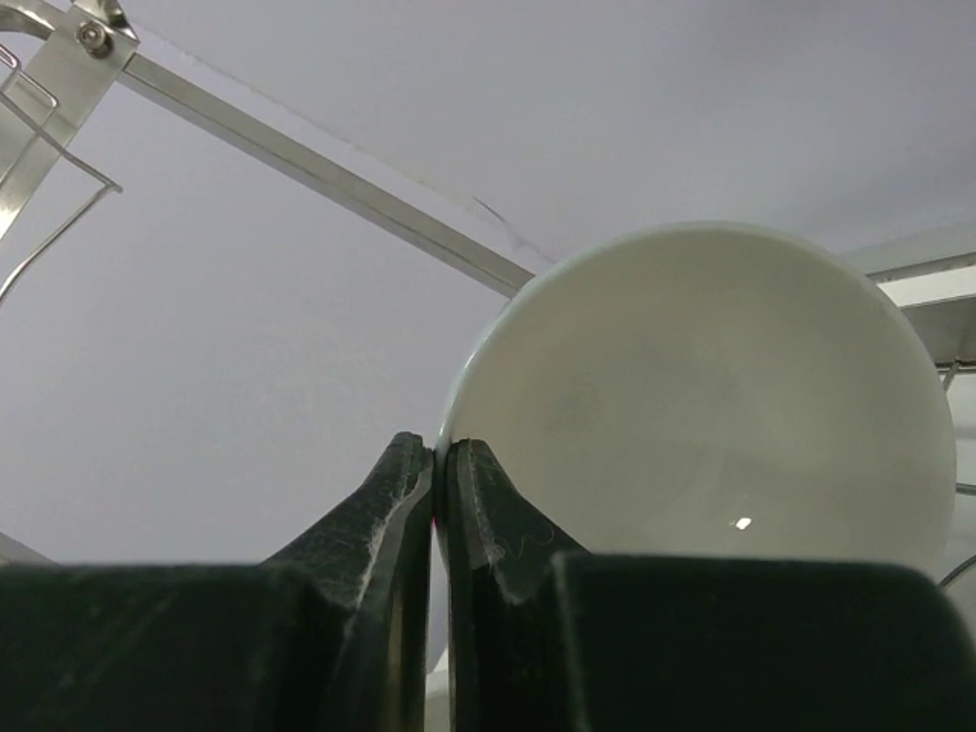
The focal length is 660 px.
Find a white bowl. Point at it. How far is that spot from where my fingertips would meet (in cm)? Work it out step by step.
Where the fingertips would meet: pixel (440, 446), depth: about 14.9 cm
White bowl: pixel (699, 395), depth: about 16.4 cm
Forward = object depth - fingertip depth = 16.4 - 14.9 = 1.5 cm
Right of the fingertips: about 6.4 cm
Down from the fingertips: about -1.1 cm
Total distance = sqrt(forward^2 + right^2 + down^2) = sqrt(1.5^2 + 6.4^2 + (-1.1)^2) = 6.7 cm
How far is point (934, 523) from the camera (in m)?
0.15
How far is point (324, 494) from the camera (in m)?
0.65
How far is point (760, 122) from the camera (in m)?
0.33
